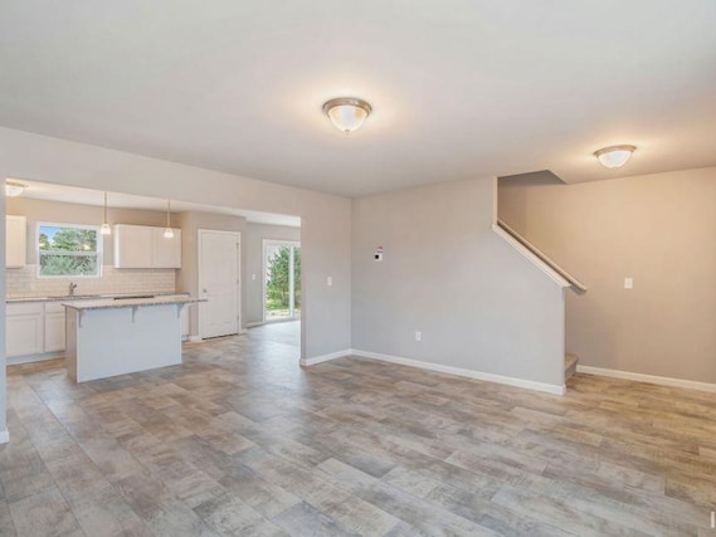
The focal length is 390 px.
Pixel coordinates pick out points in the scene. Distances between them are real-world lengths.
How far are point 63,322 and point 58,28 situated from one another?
558cm

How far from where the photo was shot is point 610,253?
4.76 meters

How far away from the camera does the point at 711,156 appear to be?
3703mm

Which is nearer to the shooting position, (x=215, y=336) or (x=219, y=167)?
(x=219, y=167)

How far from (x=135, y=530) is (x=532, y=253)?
4520 millimetres

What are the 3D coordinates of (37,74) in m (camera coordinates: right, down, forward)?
(-1.84, -1.11, 2.30)

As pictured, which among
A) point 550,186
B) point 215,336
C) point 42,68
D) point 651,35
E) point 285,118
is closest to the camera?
point 651,35

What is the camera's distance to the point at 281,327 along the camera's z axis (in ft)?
29.2

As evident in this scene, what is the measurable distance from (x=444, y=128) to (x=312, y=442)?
2.68m

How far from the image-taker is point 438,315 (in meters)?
5.09

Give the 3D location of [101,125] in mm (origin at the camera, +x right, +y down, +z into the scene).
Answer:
(-1960, -1098, 3047)

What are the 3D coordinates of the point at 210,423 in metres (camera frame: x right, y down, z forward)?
(-1.29, 1.36, 3.46)

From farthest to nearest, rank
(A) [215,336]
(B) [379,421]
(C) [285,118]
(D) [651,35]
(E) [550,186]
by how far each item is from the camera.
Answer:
(A) [215,336] > (E) [550,186] > (B) [379,421] > (C) [285,118] > (D) [651,35]

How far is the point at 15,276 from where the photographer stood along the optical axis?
6149mm

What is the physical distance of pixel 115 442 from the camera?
3121 mm

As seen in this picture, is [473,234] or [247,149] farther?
[473,234]

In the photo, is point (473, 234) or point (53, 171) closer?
point (53, 171)

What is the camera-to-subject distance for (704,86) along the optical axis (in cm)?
226

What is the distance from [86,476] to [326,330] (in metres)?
3.38

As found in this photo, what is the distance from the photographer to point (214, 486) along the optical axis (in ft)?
8.10

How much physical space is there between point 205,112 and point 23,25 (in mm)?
1052

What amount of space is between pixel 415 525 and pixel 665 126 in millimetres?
3348

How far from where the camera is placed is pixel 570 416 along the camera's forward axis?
3.47m
